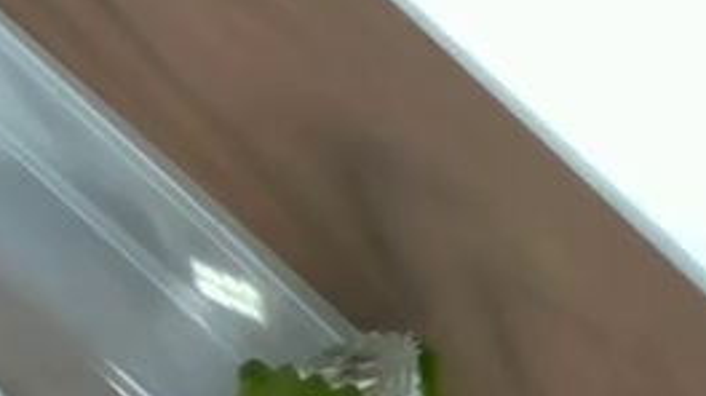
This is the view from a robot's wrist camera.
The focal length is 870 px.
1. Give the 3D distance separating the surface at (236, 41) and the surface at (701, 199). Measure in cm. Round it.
23
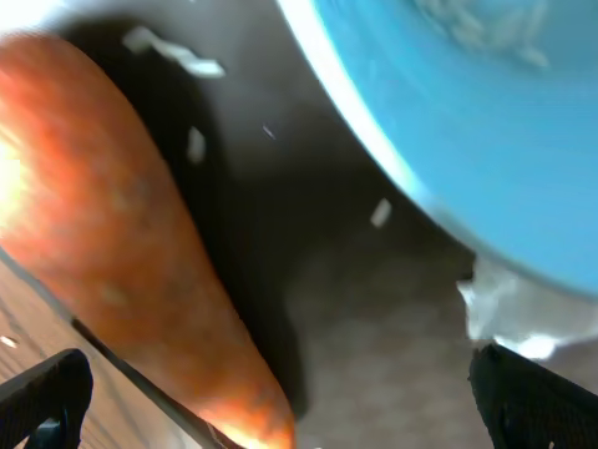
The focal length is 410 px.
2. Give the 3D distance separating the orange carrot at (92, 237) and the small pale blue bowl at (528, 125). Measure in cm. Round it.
7
